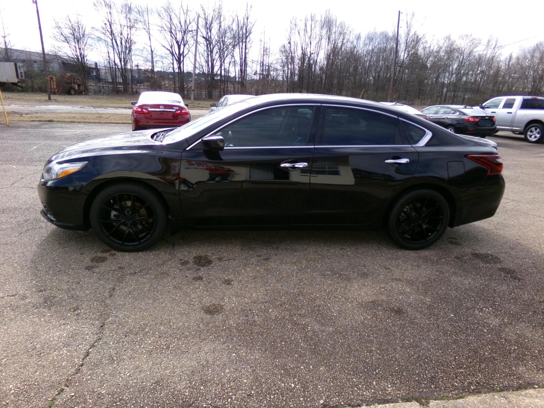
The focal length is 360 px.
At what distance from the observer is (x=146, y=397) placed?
6.61 feet

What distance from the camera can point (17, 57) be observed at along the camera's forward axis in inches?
1933

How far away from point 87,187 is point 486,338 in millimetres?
3697

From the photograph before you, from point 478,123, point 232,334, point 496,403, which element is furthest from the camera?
point 478,123

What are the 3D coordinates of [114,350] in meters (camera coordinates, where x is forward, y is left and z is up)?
(2.36, 1.04, -0.96)

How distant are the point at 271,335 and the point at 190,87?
54.2 metres

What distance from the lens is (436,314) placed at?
290 centimetres

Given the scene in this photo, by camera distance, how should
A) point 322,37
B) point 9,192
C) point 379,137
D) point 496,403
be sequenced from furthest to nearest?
point 322,37 → point 9,192 → point 379,137 → point 496,403

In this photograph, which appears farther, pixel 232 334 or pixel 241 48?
pixel 241 48

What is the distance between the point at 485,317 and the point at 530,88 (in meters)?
52.5

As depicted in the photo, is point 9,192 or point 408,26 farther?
point 408,26

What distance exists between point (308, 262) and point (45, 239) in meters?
2.87

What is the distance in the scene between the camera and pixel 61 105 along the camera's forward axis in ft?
87.9

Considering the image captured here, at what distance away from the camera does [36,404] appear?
6.33ft

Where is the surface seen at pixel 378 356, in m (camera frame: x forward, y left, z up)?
(2.42, -0.72, -1.03)

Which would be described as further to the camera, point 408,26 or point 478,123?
point 408,26

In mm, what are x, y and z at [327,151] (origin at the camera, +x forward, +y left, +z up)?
(3764, -585, 554)

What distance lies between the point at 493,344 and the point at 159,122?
35.7ft

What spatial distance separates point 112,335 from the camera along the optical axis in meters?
2.50

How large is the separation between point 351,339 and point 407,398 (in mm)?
553

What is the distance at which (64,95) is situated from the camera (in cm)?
4128

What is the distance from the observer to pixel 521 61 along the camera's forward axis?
44.6m

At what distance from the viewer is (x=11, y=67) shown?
38531 millimetres
